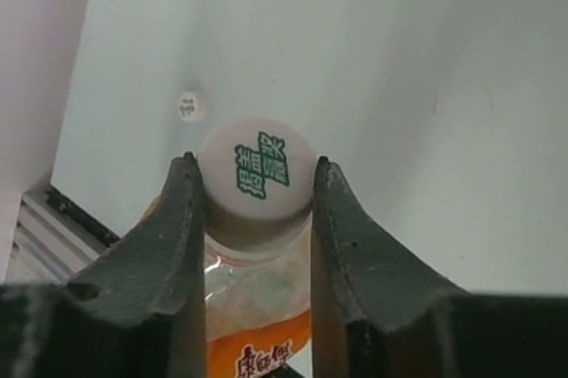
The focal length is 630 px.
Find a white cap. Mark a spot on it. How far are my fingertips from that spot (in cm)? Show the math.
Where the fingertips would meet: pixel (265, 174), depth: about 14.9 cm
White cap: pixel (258, 163), depth: about 14.1 cm
Forward = object depth - fingertip depth = 14.1 - 14.9 = -0.8 cm
Right of the fingertips: about -0.2 cm
Down from the fingertips: about -0.3 cm
Straight-line distance = sqrt(forward^2 + right^2 + down^2) = sqrt((-0.8)^2 + (-0.2)^2 + (-0.3)^2) = 0.9 cm
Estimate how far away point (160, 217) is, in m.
0.106
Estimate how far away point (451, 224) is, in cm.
42.3
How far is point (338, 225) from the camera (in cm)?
10.2
